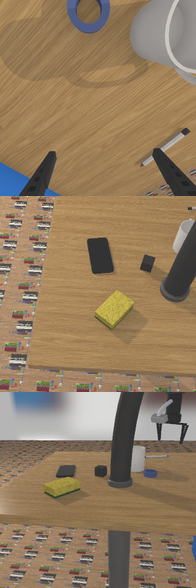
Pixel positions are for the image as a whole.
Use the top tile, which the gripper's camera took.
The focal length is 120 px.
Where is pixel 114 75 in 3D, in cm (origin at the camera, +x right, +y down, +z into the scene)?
(2.7, -3.7, 20.6)

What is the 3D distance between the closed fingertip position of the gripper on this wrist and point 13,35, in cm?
19.6

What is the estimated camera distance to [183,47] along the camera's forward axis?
0.170 meters

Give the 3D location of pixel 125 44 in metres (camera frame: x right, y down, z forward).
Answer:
(0.041, -0.080, 0.187)

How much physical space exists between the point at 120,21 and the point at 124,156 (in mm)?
268

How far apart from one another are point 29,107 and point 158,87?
0.757 feet

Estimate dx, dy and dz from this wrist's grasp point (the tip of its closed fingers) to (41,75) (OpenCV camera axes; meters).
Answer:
(-0.097, -0.092, 0.075)

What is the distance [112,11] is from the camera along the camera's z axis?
0.554 ft

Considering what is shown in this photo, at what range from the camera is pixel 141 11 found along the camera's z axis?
0.158 meters

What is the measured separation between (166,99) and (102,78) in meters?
0.126

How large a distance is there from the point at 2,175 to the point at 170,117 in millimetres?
365

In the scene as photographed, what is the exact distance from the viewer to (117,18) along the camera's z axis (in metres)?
0.173

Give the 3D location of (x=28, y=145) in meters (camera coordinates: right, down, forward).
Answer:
(-0.144, 0.099, 0.256)

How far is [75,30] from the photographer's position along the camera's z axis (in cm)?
17.5

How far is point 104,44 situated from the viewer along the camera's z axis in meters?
0.185

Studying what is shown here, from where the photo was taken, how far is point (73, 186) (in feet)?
1.049

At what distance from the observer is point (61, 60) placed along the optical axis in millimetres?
191

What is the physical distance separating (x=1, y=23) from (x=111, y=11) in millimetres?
149

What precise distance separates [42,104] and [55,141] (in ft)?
0.291

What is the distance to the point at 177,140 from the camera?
261 mm
